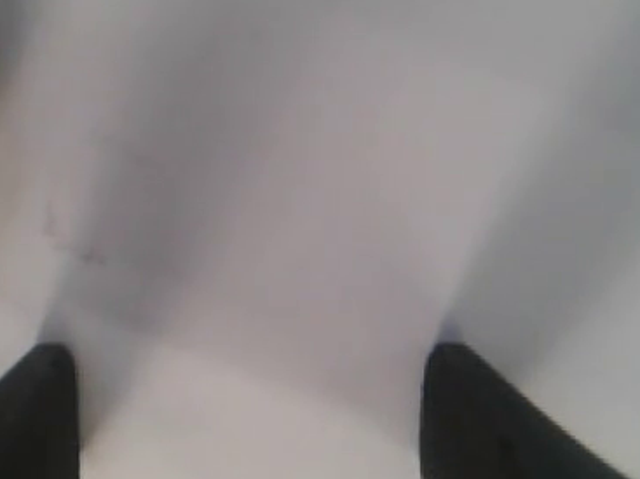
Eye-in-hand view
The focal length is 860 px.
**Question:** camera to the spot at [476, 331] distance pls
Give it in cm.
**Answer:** Somewhere near 12.4 cm.

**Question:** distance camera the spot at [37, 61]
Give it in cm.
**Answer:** It's roughly 10.6 cm from the lens.

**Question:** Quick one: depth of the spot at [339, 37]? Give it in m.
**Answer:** Looks like 0.107 m.

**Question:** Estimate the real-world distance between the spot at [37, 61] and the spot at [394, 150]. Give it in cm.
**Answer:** It's about 4.8 cm.

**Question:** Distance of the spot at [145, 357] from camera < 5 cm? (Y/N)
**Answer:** N

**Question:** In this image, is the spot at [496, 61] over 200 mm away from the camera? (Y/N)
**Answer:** N

